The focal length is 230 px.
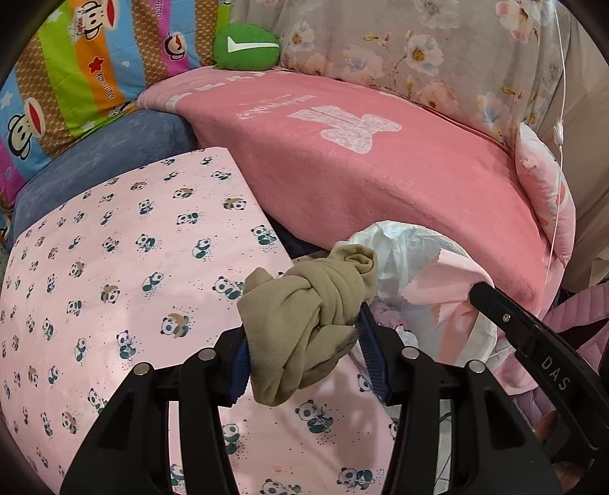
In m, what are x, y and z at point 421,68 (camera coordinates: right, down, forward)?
(0.432, -0.698, 0.625)

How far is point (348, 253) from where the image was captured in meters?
0.128

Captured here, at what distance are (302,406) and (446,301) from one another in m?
0.157

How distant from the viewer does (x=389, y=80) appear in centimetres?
75.1

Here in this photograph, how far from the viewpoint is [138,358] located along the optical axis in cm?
18.2

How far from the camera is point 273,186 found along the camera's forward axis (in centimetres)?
52.1

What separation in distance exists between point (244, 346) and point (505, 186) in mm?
682

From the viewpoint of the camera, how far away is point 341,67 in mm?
821

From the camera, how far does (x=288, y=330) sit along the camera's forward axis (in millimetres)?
88

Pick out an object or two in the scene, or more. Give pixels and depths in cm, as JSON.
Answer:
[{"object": "white-lined trash bin", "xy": [400, 248], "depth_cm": 35.0}, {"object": "pink cloth", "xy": [449, 282], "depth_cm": 14.0}]

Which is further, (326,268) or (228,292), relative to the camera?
(228,292)

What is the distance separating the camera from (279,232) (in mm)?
603

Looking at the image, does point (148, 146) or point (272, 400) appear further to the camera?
point (148, 146)

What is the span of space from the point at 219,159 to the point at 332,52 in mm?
846

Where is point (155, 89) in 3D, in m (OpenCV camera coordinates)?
(-0.648, -0.670, 0.647)

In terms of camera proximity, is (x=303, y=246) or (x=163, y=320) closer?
(x=163, y=320)

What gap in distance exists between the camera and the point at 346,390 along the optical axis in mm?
198

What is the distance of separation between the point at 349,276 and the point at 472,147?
73.3 centimetres
